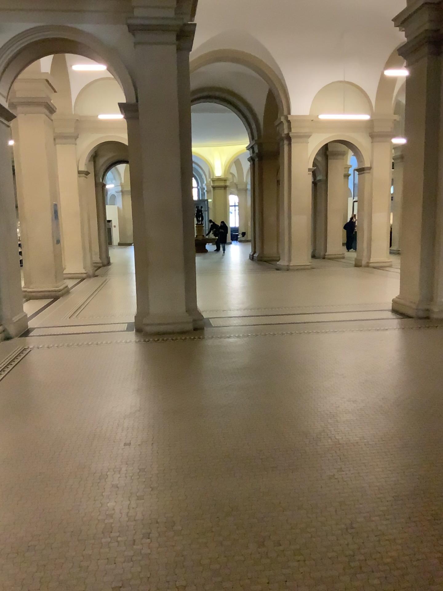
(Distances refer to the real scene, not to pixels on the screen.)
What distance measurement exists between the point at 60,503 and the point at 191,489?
0.73 metres

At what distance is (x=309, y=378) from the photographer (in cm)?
468

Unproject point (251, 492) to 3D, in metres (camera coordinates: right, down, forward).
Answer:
(0.18, 1.16, 2.80)

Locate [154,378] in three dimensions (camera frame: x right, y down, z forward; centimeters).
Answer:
(-64, 87, 477)

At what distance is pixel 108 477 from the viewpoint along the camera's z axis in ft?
9.78

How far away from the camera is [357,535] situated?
2.40 meters

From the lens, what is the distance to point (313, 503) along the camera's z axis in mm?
2672

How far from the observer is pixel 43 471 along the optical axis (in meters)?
3.09

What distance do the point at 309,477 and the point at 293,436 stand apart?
1.88 feet

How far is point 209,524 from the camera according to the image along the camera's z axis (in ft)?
8.25

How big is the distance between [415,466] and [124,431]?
2.01 m

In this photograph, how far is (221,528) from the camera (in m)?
2.48

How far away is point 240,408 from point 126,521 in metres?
1.63

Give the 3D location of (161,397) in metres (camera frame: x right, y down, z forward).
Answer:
(-0.52, 0.95, 4.30)

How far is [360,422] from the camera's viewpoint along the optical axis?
3695mm

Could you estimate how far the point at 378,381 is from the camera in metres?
4.55
